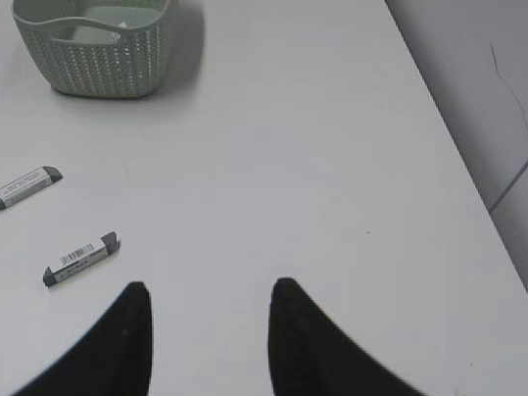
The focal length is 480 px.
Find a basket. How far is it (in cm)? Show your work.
Pixel: (93, 44)
Endpoints: (27, 49), (172, 49)
Apparent size = 172 − 27 = 145 px
True size ≈ 13.8 cm
Depth = focal length × true size ÷ apparent size = 480 × 13.8 ÷ 145 = 45.7 cm
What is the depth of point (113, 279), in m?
0.379
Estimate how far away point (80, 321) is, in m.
0.358
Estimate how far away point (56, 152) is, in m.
0.460
